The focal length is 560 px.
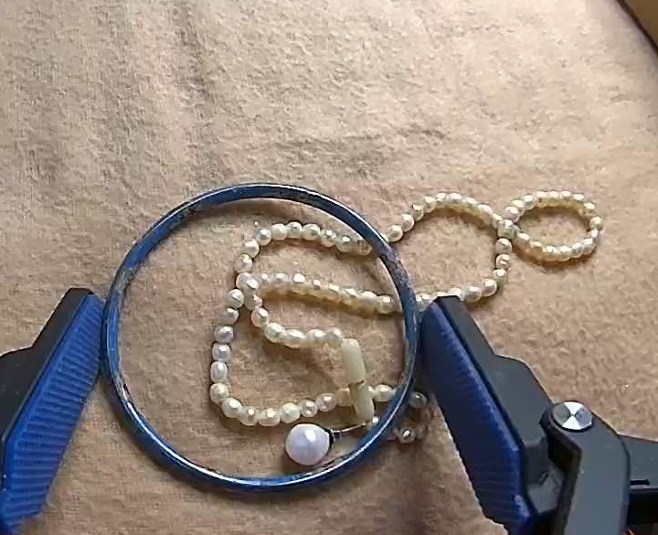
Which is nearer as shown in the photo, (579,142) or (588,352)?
(588,352)

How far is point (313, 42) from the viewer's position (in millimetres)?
156

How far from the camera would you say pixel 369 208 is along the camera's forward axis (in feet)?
0.460

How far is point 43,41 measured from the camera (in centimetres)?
13.4

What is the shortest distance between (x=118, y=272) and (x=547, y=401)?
0.090m

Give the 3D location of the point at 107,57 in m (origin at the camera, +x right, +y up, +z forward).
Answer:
(-0.060, 0.056, 0.137)

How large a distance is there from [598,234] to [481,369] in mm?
81

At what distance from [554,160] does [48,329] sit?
145mm

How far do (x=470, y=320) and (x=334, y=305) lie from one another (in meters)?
0.032

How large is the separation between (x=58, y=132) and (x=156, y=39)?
41 millimetres

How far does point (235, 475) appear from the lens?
11.0cm

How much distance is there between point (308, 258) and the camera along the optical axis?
13.1 cm

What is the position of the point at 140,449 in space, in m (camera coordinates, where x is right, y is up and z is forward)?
(-0.037, -0.038, 0.106)

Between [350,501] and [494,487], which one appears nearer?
[494,487]

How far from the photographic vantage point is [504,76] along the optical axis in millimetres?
171

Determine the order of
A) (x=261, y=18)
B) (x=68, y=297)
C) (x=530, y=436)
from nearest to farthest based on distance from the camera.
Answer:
(x=530, y=436) → (x=68, y=297) → (x=261, y=18)

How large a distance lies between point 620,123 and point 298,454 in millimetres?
154

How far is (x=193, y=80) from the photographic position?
14.1 cm

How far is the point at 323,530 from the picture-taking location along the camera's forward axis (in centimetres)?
11.0

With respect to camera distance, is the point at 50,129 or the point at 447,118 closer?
the point at 50,129

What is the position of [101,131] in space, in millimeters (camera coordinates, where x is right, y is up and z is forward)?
(-57, 33, 129)

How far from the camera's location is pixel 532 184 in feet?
0.511

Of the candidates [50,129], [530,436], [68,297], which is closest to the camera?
[530,436]
